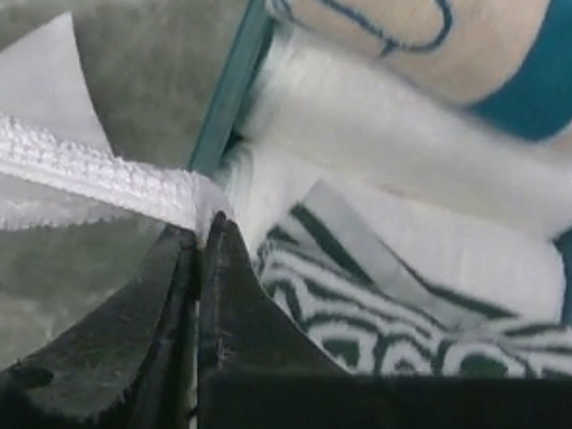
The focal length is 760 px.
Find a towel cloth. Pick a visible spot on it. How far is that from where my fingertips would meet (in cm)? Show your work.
Where the fingertips would meet: at (202, 237), depth ≈ 14.9 cm
Towel cloth: at (323, 107), depth ≈ 40.5 cm
Ahead = object depth - fingertip depth = 40.5 - 14.9 = 25.6 cm
Right of the fingertips ≈ 5.5 cm
Down from the fingertips ≈ -3.8 cm
Straight-line distance = √(ahead² + right² + down²) = √(25.6² + 5.5² + (-3.8)²) = 26.5 cm
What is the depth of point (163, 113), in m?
0.47
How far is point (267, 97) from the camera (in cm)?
40.9
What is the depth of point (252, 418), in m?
0.03
